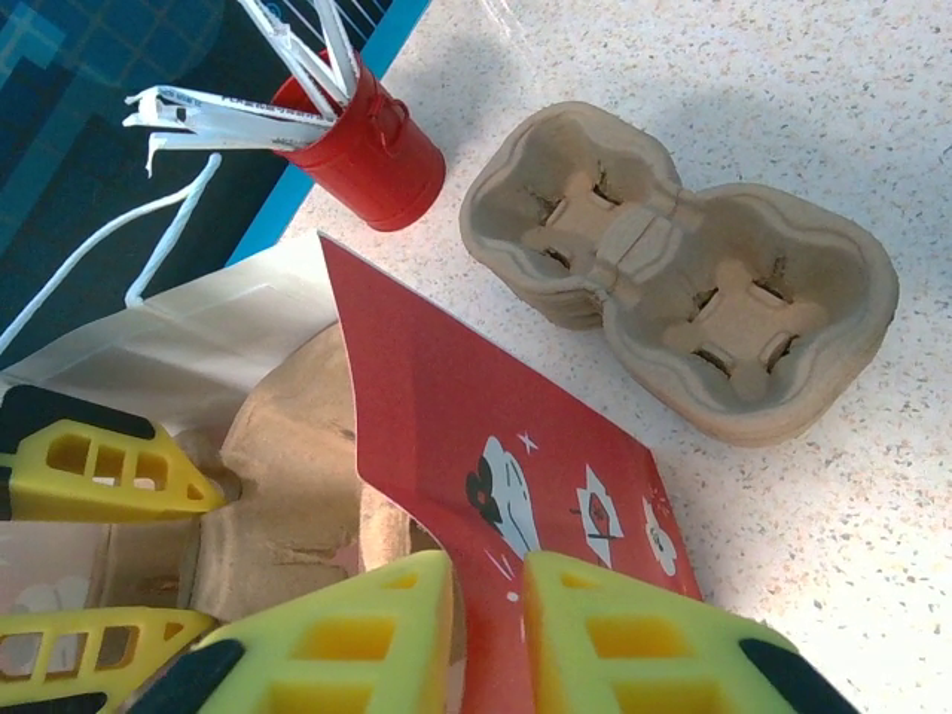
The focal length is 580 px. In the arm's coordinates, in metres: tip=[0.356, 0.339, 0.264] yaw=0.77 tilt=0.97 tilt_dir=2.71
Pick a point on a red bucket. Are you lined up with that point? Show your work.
Red bucket: at (375, 162)
Spot straight below the gripper: (719, 604)
Gap right in the image ≈ -0.180 m
Gap up in the image ≈ 0.308 m
Image right, in the arm's axes = (cos(yaw), sin(yaw)) = (cos(0.77), sin(0.77)) = (0.718, 0.696)
Image up, in the arm's axes = (-sin(yaw), cos(yaw)) = (-0.696, 0.718)
Move = gap right * image right + gap up * image up = -0.180 * (0.718, 0.696) + 0.308 * (-0.696, 0.718) = (-0.344, 0.096) m
Target = tip + move = (0.356, 0.339) + (-0.344, 0.096) = (0.012, 0.435) m
Length of the move = sqrt((-0.344)^2 + 0.096^2) = 0.357 m
Lined up (within 0.02 m)? 0.357 >= 0.02, so no
